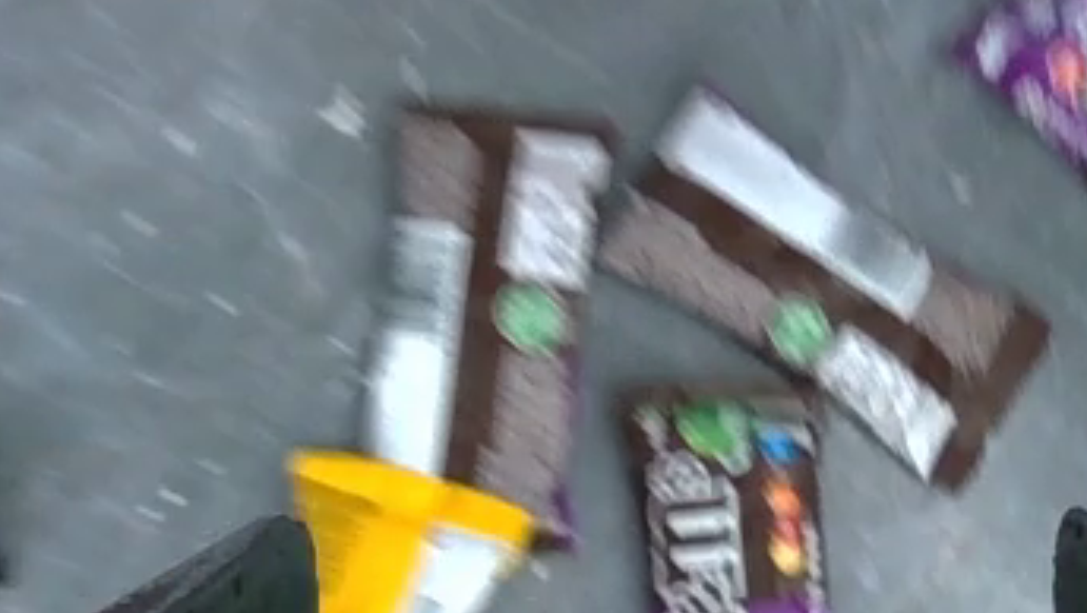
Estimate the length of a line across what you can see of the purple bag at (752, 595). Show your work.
True size ~ 4.8 cm
Edges: (652, 602), (825, 590)
Size in the image = sqrt((825 - 652)**2 + (602 - 590)**2) = 173 px
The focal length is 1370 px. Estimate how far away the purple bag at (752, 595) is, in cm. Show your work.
Distance from the camera = focal length * true size / size in the image = 1370 * 4.8 / 173 = 38.0 cm
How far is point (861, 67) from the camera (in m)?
0.41
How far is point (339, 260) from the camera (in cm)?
38.9
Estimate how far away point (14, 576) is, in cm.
37.2
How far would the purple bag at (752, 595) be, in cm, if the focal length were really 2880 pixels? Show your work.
Distance from the camera = focal length * true size / size in the image = 2880 * 4.8 / 173 = 79.9 cm
